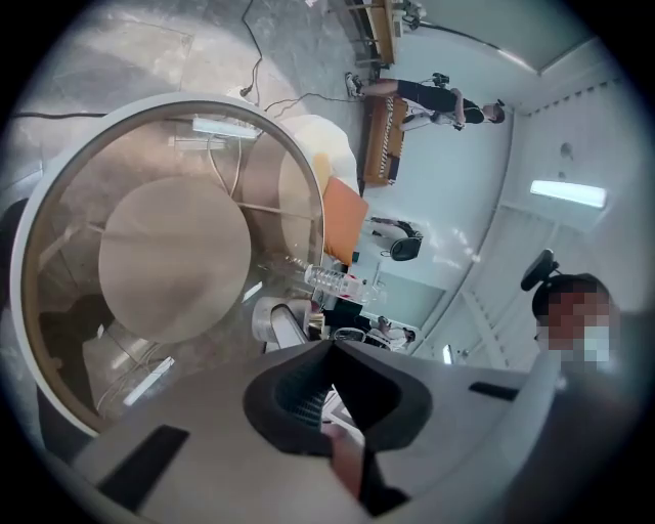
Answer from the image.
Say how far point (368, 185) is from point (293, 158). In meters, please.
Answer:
2.99 meters
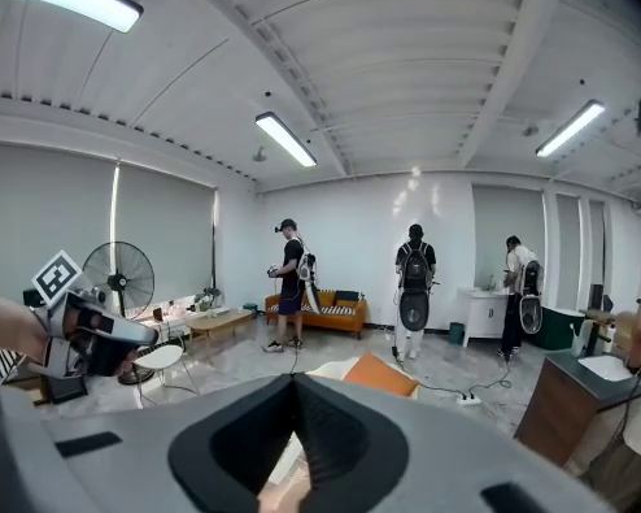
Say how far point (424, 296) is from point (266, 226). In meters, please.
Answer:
3.39 meters
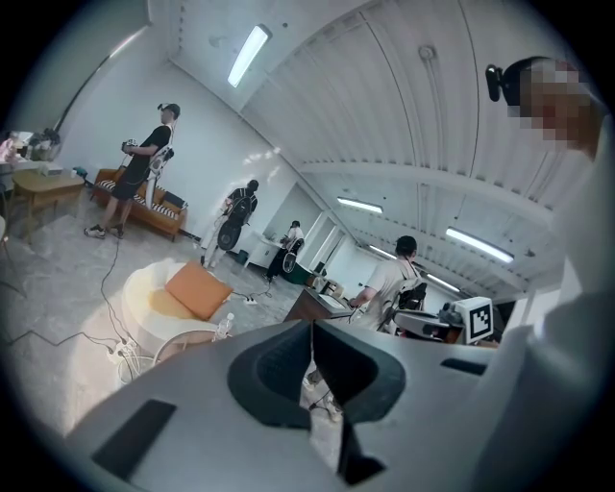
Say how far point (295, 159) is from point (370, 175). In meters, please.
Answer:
1.95 meters
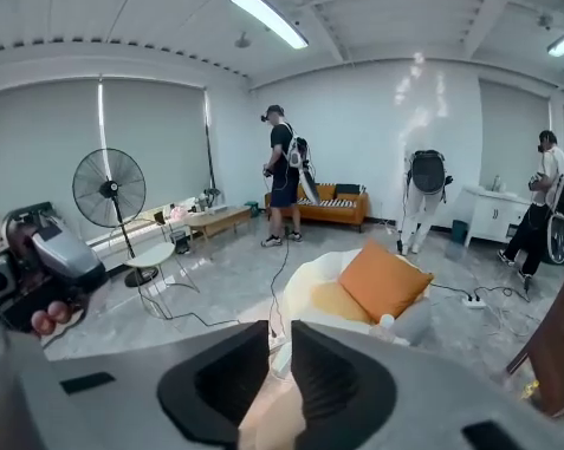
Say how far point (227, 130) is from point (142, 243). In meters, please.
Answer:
2.49 meters
